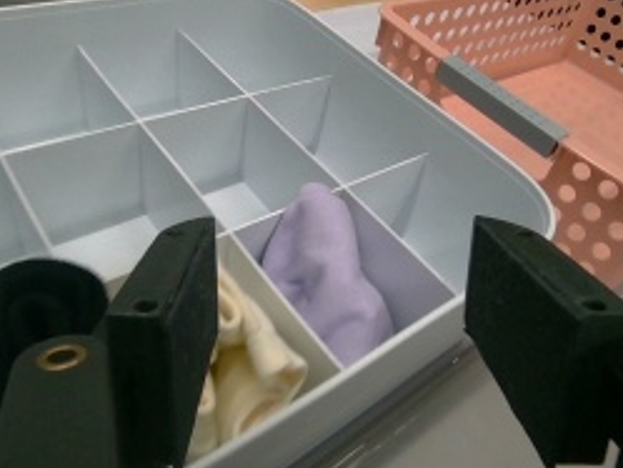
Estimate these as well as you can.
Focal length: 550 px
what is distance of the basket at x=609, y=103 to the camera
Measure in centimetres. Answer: 48.2 cm
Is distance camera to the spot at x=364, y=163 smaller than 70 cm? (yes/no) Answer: Yes
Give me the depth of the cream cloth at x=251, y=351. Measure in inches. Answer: 6.4 in
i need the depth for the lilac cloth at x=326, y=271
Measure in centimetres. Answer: 21.0 cm
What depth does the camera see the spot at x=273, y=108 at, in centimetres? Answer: 30.2 cm
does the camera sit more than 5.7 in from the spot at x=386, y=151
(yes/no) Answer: Yes
